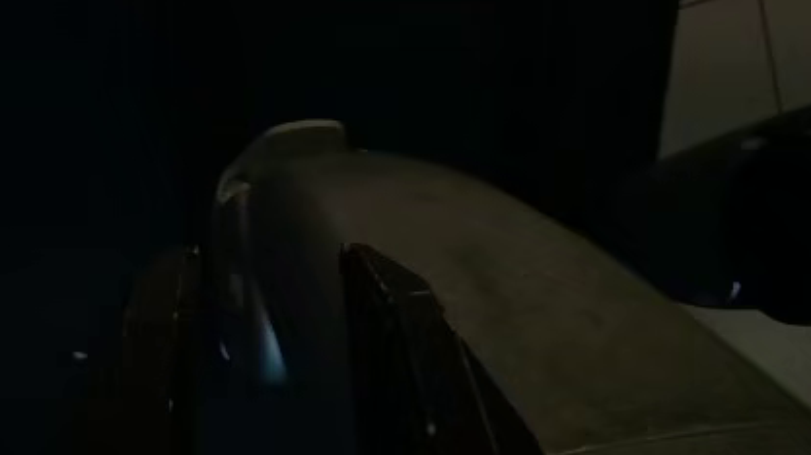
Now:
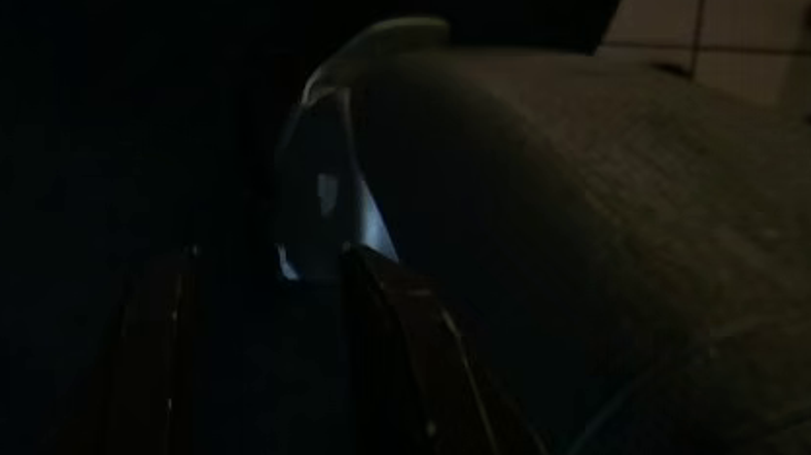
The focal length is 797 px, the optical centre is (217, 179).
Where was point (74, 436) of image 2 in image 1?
on the gripper
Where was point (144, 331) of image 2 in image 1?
on the gripper
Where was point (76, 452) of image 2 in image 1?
on the gripper
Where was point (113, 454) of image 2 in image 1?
on the gripper
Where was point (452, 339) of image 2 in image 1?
on the gripper
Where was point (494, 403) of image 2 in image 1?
on the gripper
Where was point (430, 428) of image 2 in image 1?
on the gripper
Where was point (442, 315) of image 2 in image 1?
on the gripper
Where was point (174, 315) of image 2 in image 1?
on the gripper
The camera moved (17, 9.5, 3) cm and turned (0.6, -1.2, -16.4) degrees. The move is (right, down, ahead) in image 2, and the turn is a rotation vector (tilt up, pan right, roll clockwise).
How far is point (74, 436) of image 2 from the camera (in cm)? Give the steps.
Match in image 1: it moves with the camera, so can't triangulate
Depth ≈ 7.2 cm
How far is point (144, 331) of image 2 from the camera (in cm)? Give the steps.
Match in image 1: it moves with the camera, so can't triangulate
Depth ≈ 8.5 cm
